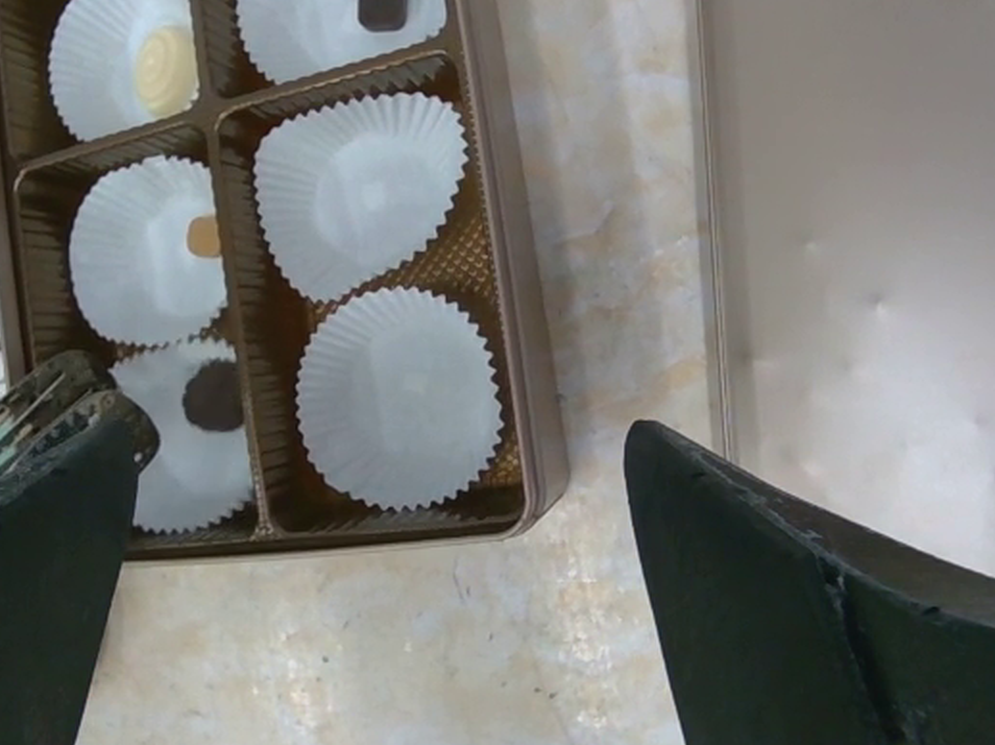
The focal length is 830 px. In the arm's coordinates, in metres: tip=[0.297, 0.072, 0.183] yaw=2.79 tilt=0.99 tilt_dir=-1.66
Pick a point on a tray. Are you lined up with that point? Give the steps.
Tray: at (517, 500)
Spot straight below the gripper: (522, 416)
Error right in the image ≈ -0.003 m
Error up in the image ≈ -0.027 m
Image right, in the arm's axes = (cos(yaw), sin(yaw)) = (cos(2.79), sin(2.79)) = (-0.939, 0.344)
Image up, in the arm's axes = (-sin(yaw), cos(yaw)) = (-0.344, -0.939)
Move = error right × image right + error up × image up = -0.003 × (-0.939, 0.344) + (-0.027) × (-0.344, -0.939) = (0.012, 0.024) m
Goal = tip + move = (0.297, 0.072) + (0.012, 0.024) = (0.309, 0.096) m
Distance to move = √(0.012² + 0.024²) = 0.027 m
Lined up (within 0.02 m)? 0.027 ≥ 0.02, so no
